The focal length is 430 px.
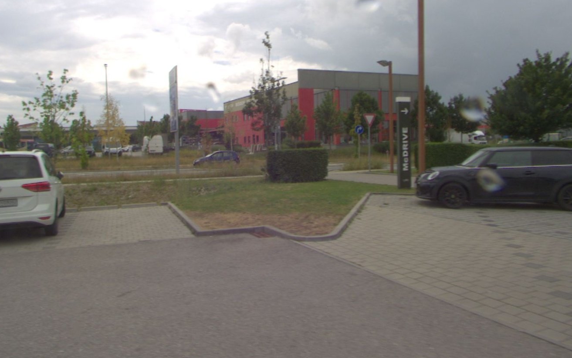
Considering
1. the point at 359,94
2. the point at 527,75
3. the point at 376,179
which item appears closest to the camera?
the point at 376,179

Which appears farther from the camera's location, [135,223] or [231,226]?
[135,223]

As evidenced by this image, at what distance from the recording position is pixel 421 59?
13434mm

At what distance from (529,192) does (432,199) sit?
80.9 inches

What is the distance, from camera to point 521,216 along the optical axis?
391 inches

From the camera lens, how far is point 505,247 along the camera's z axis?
6.88m

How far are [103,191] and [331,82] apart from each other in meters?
50.1

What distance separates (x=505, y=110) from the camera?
1077 inches

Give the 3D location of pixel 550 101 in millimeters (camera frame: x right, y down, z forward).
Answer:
(14522, -4150, 25202)

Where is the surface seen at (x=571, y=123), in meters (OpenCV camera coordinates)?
(16.18, -3.11, 26.22)

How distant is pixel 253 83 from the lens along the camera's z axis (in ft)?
59.7

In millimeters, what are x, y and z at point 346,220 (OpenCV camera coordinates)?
(1183, 795, 8710)

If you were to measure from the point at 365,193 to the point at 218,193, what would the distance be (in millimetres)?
4886

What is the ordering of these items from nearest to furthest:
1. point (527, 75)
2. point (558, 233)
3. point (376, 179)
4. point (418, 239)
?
point (418, 239) < point (558, 233) < point (376, 179) < point (527, 75)

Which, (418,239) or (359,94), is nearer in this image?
(418,239)

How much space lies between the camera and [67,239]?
24.8ft

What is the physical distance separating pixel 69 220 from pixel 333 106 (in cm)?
4622

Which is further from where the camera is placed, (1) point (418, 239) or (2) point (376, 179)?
(2) point (376, 179)

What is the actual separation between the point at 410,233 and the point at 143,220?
18.9ft

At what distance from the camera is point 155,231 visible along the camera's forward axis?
817 cm

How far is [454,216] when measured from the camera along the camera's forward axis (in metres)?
9.84

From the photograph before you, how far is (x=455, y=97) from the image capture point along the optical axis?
226ft

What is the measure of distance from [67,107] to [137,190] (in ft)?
17.9
